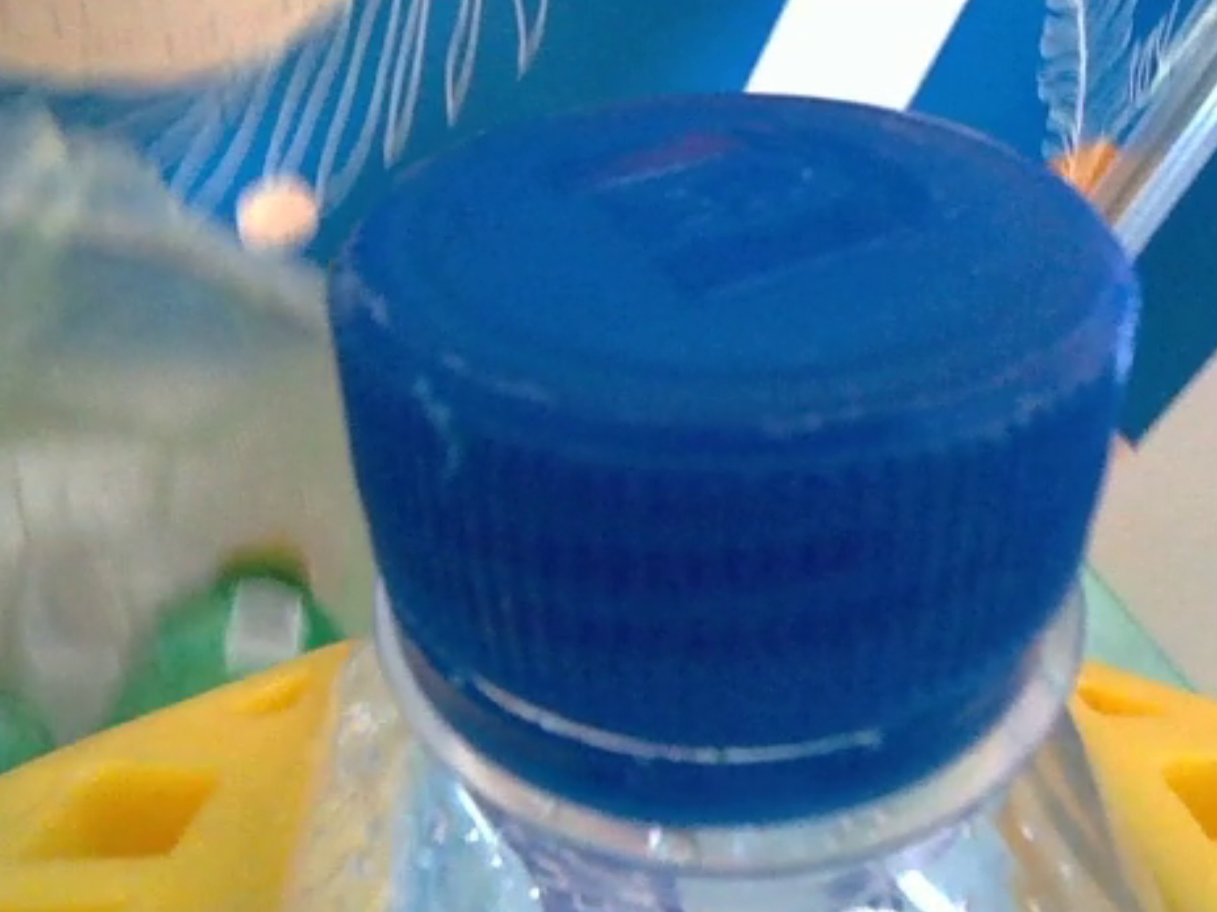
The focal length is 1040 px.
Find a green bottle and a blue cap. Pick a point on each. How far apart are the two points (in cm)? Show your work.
Green bottle: pixel (256, 618), depth ≈ 27.1 cm
Blue cap: pixel (729, 387), depth ≈ 6.2 cm
Offset across the image ≈ 13.8 cm
Depth offset = 27.1 − 6.2 = 20.9 cm
Straight-line distance = √(offset across the image² + depth offset²) = √(13.8² + 20.9²) = 25.0 cm
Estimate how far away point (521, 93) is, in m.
0.486
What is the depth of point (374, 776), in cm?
7.5
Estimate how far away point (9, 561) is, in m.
0.350
